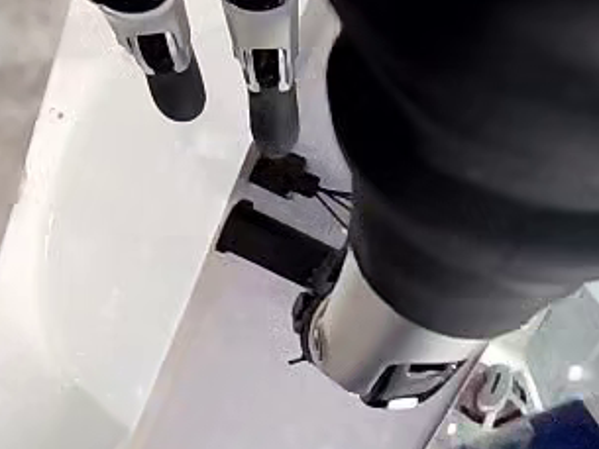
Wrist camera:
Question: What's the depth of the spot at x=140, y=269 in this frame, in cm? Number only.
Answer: 53.4

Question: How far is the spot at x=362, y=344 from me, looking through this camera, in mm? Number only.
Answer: 104

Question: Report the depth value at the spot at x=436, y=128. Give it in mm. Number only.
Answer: 59

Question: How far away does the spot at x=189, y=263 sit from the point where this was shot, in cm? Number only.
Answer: 53.5

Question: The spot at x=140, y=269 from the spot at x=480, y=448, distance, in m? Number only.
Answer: 0.452

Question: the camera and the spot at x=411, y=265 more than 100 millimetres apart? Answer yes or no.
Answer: No.

